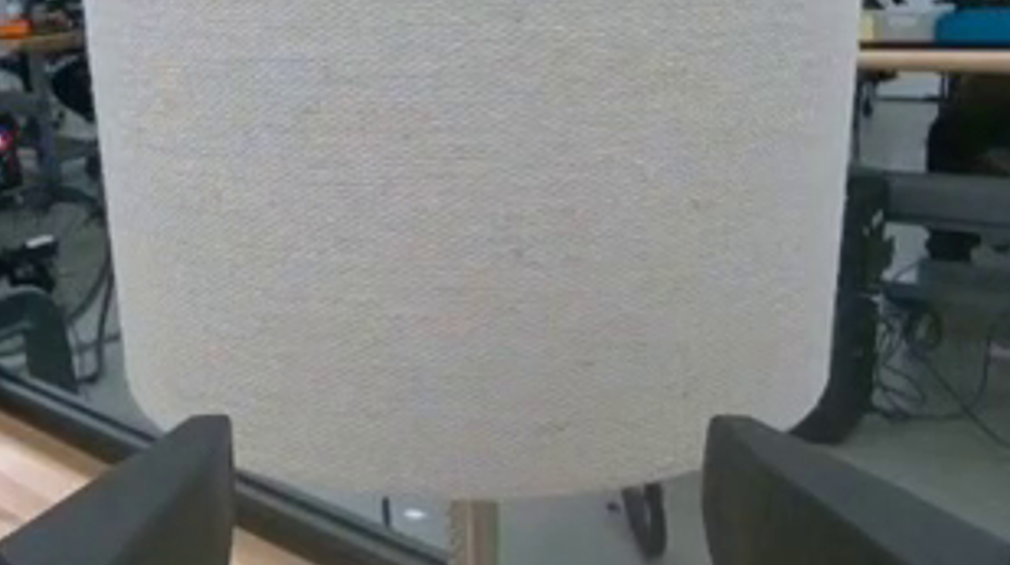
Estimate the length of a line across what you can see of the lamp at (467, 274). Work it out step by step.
Real size ≈ 13.3 cm
Edge pixels: (119, 274), (831, 274)
Apparent size = 831 - 119 = 712 px
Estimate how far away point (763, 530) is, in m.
0.09
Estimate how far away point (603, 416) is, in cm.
19.1
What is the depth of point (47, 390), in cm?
62.4
